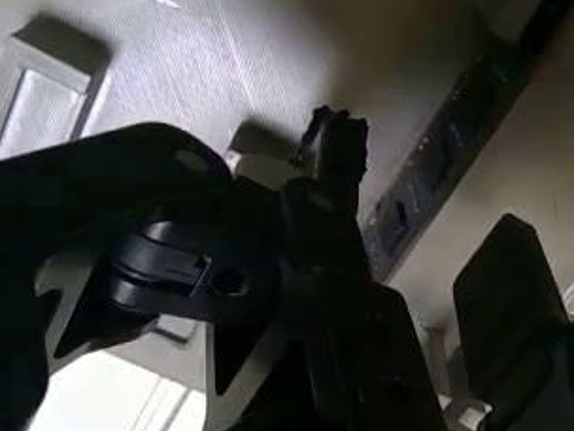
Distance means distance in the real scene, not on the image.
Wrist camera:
[request] Let me check the distance from the spot at (270, 301) to the spot at (469, 206). Roughly is fine. Spell it out.
[reply] Eight centimetres.
[request] How far are the spot at (159, 199) and the spot at (223, 212) from each other? Roughly is fine. Spell it out.
[reply] One centimetre.
[request] From the camera, how far is the spot at (489, 4)? Roughly is fine. Spell it out.
[reply] Fifteen centimetres.
[request] I wonder if the spot at (159, 199) is further away from the camera than the spot at (372, 222). (yes/no)
[reply] No.
[request] Next: the spot at (270, 301) or the spot at (469, 206), which is closer to the camera?
[reply] The spot at (270, 301).
[request] Which is nearest the camera out of the spot at (386, 380) and the spot at (223, 212)?
[reply] The spot at (386, 380).
